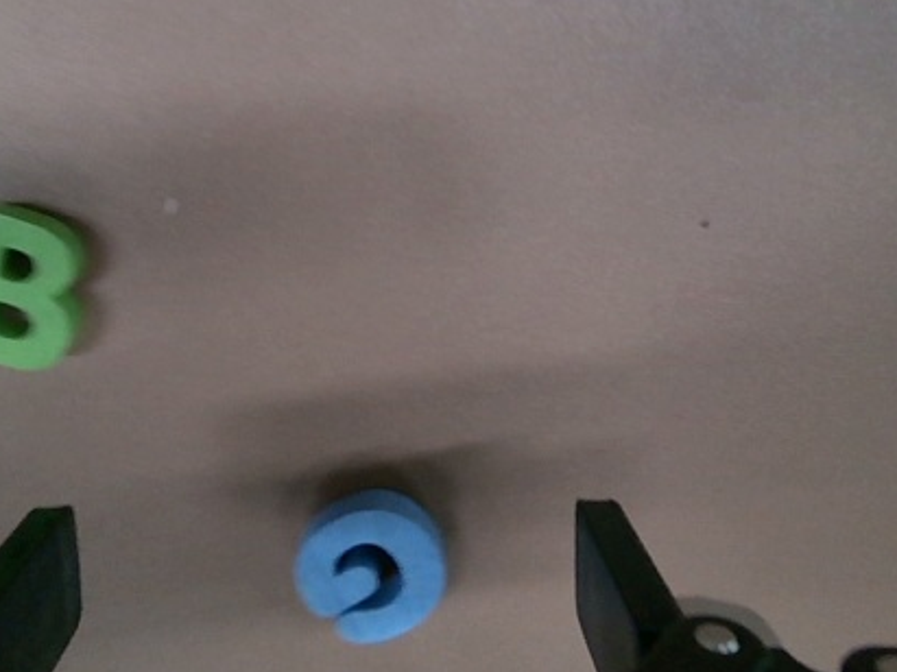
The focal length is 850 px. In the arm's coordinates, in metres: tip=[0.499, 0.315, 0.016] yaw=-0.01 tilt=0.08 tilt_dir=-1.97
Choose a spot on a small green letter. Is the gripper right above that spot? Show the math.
Small green letter: at (12, 306)
Going straight down, the gripper lands at: (334, 467)
Offset right in the image ≈ -0.066 m
Offset up in the image ≈ 0.037 m
Image right, in the arm's axes = (cos(yaw), sin(yaw)) = (cos(-0.01), sin(-0.01)) = (1.000, -0.010)
Image up, in the arm's axes = (-sin(yaw), cos(yaw)) = (0.010, 1.000)
Move = offset right · image right + offset up · image up = -0.066 · (1.000, -0.010) + 0.037 · (0.010, 1.000) = (-0.066, 0.038) m
New position = tip + move = (0.499, 0.315) + (-0.066, 0.038) = (0.433, 0.353) m
Length of the move = √((-0.066)² + 0.038²) = 0.076 m
Lined up (within 0.02 m)? 0.076 ≥ 0.02, so no
